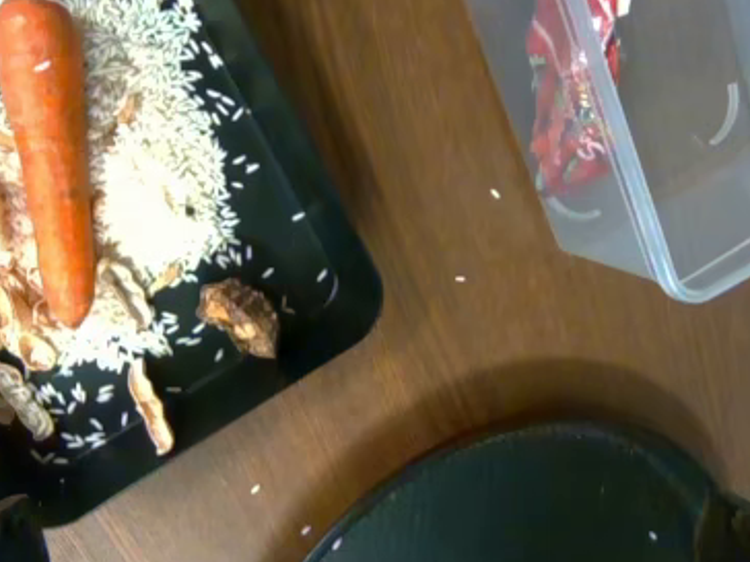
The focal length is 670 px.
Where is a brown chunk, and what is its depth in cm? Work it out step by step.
Pixel: (237, 311)
Edges: (205, 286), (275, 340)
Span in the image = sqrt((275 - 205)**2 + (340 - 286)**2) = 88 px
Real span ~ 4.1 cm
Distance from the camera = focal length * real span / span in the image = 670 * 4.1 / 88 = 31.2 cm
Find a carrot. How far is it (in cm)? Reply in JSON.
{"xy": [36, 33], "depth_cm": 24.9}
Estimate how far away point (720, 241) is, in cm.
31.3
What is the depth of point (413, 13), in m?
0.329
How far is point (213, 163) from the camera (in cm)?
30.4
